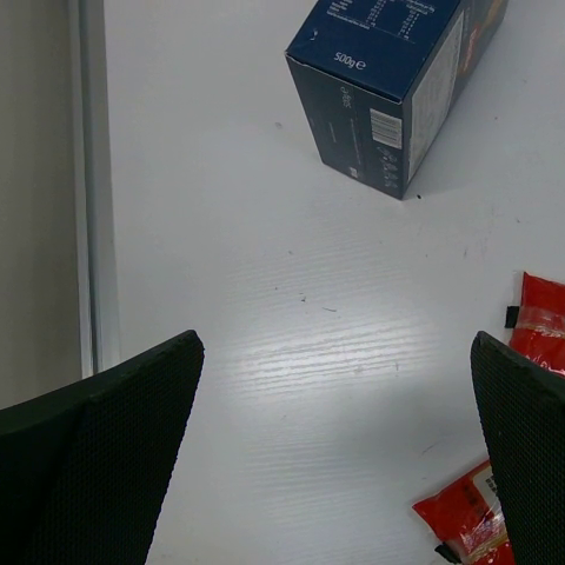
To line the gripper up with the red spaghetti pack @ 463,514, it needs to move 8.0 cm right.
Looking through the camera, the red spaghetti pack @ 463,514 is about 30.6 cm away.
